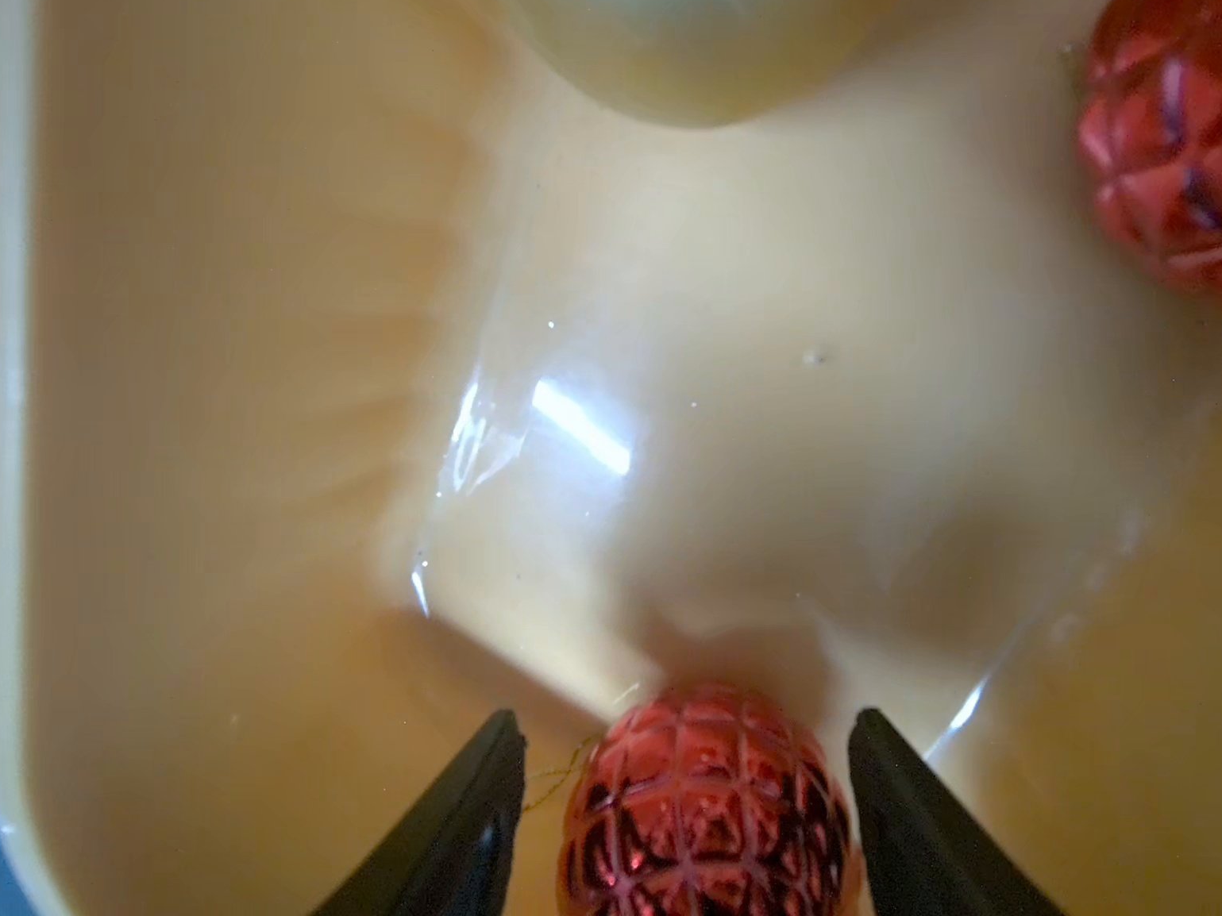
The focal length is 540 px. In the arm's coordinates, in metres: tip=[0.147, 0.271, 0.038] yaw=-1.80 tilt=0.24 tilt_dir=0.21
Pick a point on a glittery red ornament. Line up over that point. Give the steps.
Glittery red ornament: at (706, 818)
Where the gripper would land: (687, 743)
Offset right in the picture: about 0.004 m
Offset up in the picture: about -0.005 m
Picture right, in the arm's axes = (cos(yaw), sin(yaw)) = (cos(-1.80), sin(-1.80)) = (-0.227, -0.974)
Picture up, in the arm's axes = (-sin(yaw), cos(yaw)) = (0.974, -0.227)
Move = offset right * picture right + offset up * picture up = 0.004 * (-0.227, -0.974) + (-0.005) * (0.974, -0.227) = (-0.006, -0.003) m
New position = tip + move = (0.147, 0.271) + (-0.006, -0.003) = (0.141, 0.268) m
Length of the move = sqrt((-0.006)^2 + (-0.003)^2) = 0.007 m
Lined up already (within 0.02 m)? 0.007 < 0.02, so yes
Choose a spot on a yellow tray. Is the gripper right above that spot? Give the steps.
Yellow tray: at (1061, 510)
Where the gripper would land: (687, 743)
Offset right in the picture: about 0.070 m
Offset up in the picture: about 0.035 m
Picture right, in the arm's axes = (cos(yaw), sin(yaw)) = (cos(-1.80), sin(-1.80)) = (-0.227, -0.974)
Picture up, in the arm's axes = (-sin(yaw), cos(yaw)) = (0.974, -0.227)
Move = offset right * picture right + offset up * picture up = 0.070 * (-0.227, -0.974) + 0.035 * (0.974, -0.227) = (0.018, -0.076) m
New position = tip + move = (0.147, 0.271) + (0.018, -0.076) = (0.165, 0.195) m
Length of the move = sqrt(0.018^2 + (-0.076)^2) = 0.078 m
Lined up (within 0.02 m)? 0.078 >= 0.02, so no
